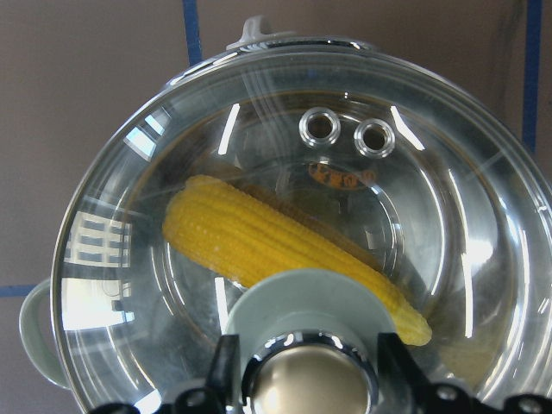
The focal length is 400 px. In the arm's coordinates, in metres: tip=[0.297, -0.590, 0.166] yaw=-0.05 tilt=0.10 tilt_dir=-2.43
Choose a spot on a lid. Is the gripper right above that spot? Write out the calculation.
Lid: pixel (354, 127)
Spot straight below the gripper: (308, 354)
Gap right in the picture: about 0.023 m
Gap up in the picture: about 0.091 m
Picture right, in the arm's axes = (cos(yaw), sin(yaw)) = (cos(-0.05), sin(-0.05)) = (0.999, -0.050)
Picture up, in the arm's axes = (-sin(yaw), cos(yaw)) = (0.050, 0.999)
Move = gap right * picture right + gap up * picture up = 0.023 * (0.999, -0.050) + 0.091 * (0.050, 0.999) = (0.028, 0.090) m
New position = tip + move = (0.297, -0.590) + (0.028, 0.090) = (0.325, -0.500) m
Length of the move = sqrt(0.028^2 + 0.090^2) = 0.094 m
Lined up (within 0.02 m)? 0.094 >= 0.02, so no
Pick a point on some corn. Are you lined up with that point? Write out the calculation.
Corn: pixel (227, 230)
Spot straight below the gripper: (308, 354)
Gap right in the picture: about -0.047 m
Gap up in the picture: about 0.034 m
Picture right, in the arm's axes = (cos(yaw), sin(yaw)) = (cos(-0.05), sin(-0.05)) = (0.999, -0.050)
Picture up, in the arm's axes = (-sin(yaw), cos(yaw)) = (0.050, 0.999)
Move = gap right * picture right + gap up * picture up = -0.047 * (0.999, -0.050) + 0.034 * (0.050, 0.999) = (-0.045, 0.036) m
New position = tip + move = (0.297, -0.590) + (-0.045, 0.036) = (0.252, -0.554) m
Length of the move = sqrt((-0.045)^2 + 0.036^2) = 0.058 m
Lined up (within 0.02 m)? 0.058 >= 0.02, so no
